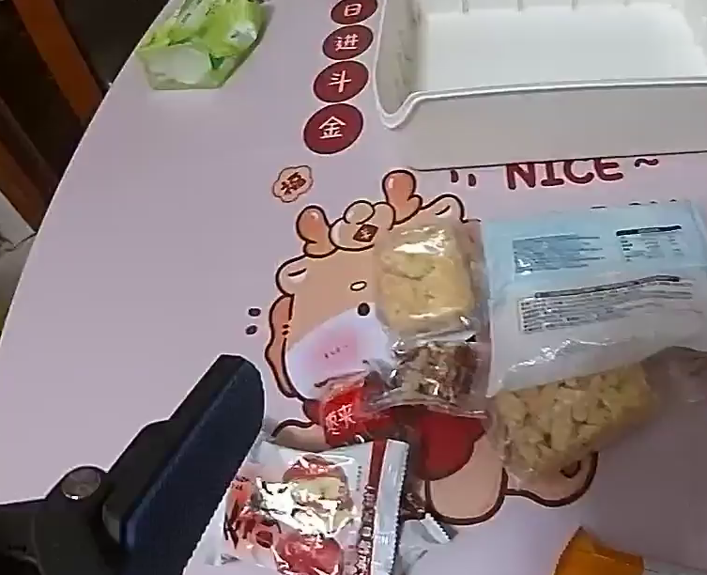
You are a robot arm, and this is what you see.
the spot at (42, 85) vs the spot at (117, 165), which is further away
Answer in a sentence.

The spot at (42, 85), it's more distant.

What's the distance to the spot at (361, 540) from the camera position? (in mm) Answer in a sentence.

The camera is 287 millimetres from the spot at (361, 540).

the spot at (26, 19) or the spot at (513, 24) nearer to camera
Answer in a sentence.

Pretty sure it's the spot at (513, 24).

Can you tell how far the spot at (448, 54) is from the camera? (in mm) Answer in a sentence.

I'd estimate 524 millimetres.

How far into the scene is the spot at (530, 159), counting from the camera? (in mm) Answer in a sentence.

The spot at (530, 159) sits about 422 millimetres away.

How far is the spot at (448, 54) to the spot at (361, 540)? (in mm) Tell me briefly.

About 440 millimetres apart.

